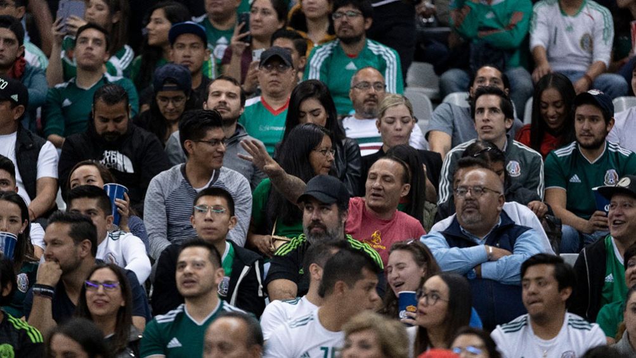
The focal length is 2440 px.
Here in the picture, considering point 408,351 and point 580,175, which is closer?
point 408,351

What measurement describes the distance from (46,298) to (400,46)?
29.8 feet

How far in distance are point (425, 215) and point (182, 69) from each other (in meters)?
3.06

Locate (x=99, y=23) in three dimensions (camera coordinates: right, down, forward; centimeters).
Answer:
(-190, -136, 2122)

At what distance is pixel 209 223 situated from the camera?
562 inches

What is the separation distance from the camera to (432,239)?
14.6 m

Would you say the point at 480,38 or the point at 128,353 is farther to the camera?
the point at 480,38

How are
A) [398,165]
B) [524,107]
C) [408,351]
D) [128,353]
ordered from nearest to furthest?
[408,351], [128,353], [398,165], [524,107]

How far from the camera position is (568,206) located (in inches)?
684

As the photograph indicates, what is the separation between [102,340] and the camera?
11703 millimetres

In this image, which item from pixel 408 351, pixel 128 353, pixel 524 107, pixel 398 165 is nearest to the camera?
pixel 408 351

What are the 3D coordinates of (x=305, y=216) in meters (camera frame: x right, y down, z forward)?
(-0.07, 0.22, 14.40)

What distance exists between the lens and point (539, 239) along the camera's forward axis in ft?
48.0

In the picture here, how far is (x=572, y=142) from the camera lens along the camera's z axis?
17.8 meters

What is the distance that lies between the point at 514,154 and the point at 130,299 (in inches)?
195

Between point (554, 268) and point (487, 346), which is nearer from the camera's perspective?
point (487, 346)

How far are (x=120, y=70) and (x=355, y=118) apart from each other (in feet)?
8.62

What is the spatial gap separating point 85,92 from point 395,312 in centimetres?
679

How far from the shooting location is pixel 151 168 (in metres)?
17.2

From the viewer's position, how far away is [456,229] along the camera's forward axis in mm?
14758

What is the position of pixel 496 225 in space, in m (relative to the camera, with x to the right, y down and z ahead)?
(1.08, 0.28, 14.80)

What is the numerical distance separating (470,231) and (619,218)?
2.95 ft

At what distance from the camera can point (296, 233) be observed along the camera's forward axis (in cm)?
1587
